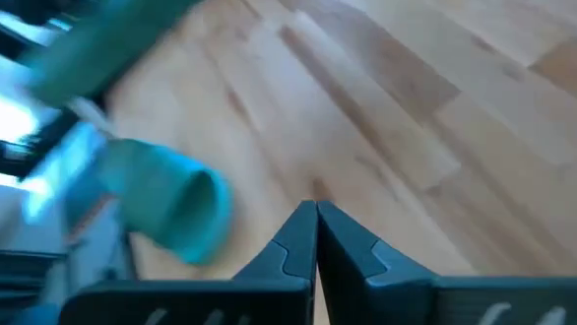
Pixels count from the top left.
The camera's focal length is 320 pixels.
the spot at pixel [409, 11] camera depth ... 327mm
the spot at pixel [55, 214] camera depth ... 2328mm
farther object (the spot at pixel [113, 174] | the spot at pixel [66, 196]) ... the spot at pixel [66, 196]
